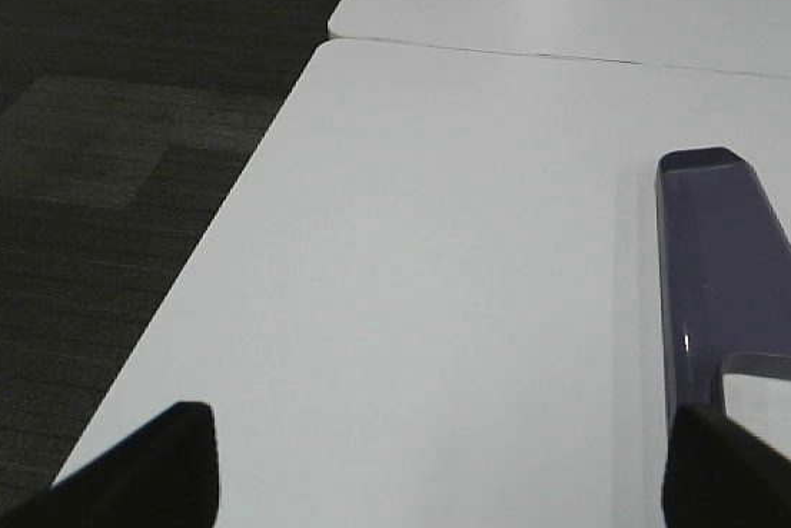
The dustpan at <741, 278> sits 406 millimetres from the gripper's fingertips.
